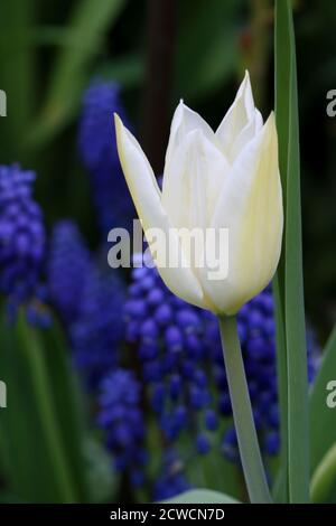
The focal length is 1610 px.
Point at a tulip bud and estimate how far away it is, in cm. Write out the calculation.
Location: (212, 203)
Endpoints: (218, 312), (245, 75)
Size in pixels = √((245 − 218)² + (312 − 75)²) = 239 px
True size ≈ 6.3 cm
Distance = focal length × true size ÷ size in pixels = 1610 × 6.3 ÷ 239 = 42.4 cm
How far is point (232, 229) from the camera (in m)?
0.420
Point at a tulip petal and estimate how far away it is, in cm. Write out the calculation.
Location: (249, 223)
Endpoints: (233, 312), (271, 113)
Size in pixels = √((271 − 233)² + (312 − 113)²) = 203 px
True size ≈ 5.3 cm
Distance = focal length × true size ÷ size in pixels = 1610 × 5.3 ÷ 203 = 42.0 cm
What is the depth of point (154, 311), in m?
0.579
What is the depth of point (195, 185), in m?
0.422
